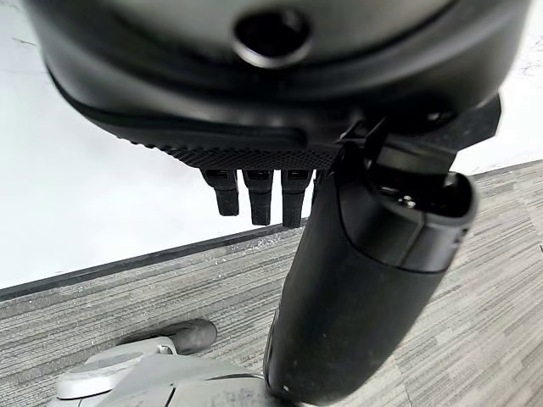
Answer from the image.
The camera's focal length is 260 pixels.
Seen from the camera, pixel (251,365) lies at a depth of 0.575 meters.
Pixel (278,157) has a depth from the camera of 0.080 meters.
A straight line from pixel (153,252) to pixel (303,391) would be 0.494 meters long.
From the lens, pixel (36,326) is about 0.473 meters away.
Weighing pixel (303,391) against pixel (153,252) for camera distance, the nearer is pixel (303,391).
As for pixel (322,344) and pixel (405,387), the farther away is pixel (405,387).
